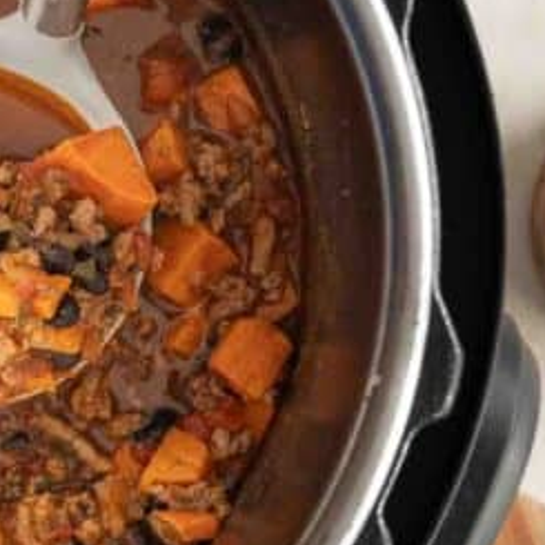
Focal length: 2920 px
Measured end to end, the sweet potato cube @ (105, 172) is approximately 0.027 metres.
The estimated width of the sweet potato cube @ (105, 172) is 0.016 metres.
